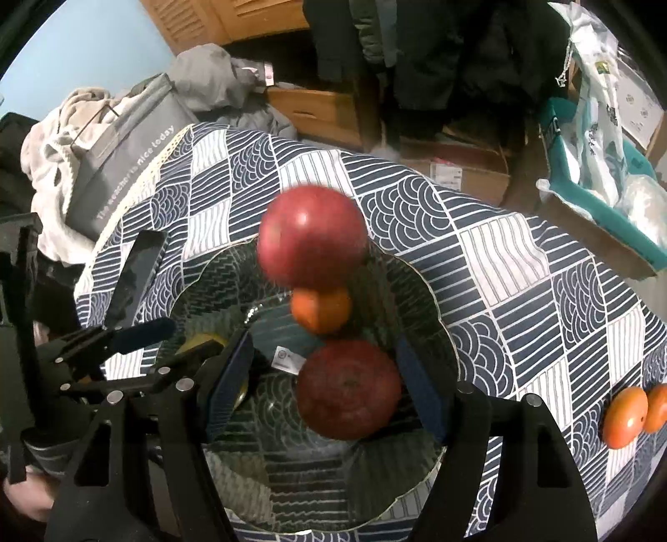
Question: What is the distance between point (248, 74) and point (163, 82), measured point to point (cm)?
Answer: Straight-line distance, point (248, 74) to point (163, 82): 32.5 cm.

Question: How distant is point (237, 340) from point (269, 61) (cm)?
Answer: The 3D distance between point (269, 61) and point (237, 340) comes to 90.1 cm.

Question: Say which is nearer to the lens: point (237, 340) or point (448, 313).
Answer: The nearer to the camera, of point (237, 340) and point (448, 313), is point (237, 340).

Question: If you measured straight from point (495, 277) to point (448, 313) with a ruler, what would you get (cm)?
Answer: Measured point to point, point (495, 277) and point (448, 313) are 5.1 cm apart.

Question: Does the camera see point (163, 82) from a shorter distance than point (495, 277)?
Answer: No.

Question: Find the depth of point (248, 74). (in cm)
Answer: The depth of point (248, 74) is 54.9 cm.

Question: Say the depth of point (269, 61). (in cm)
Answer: In this image, the depth of point (269, 61) is roughly 63.2 cm.

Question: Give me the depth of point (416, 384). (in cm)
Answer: The estimated depth of point (416, 384) from the camera is 8.6 cm.

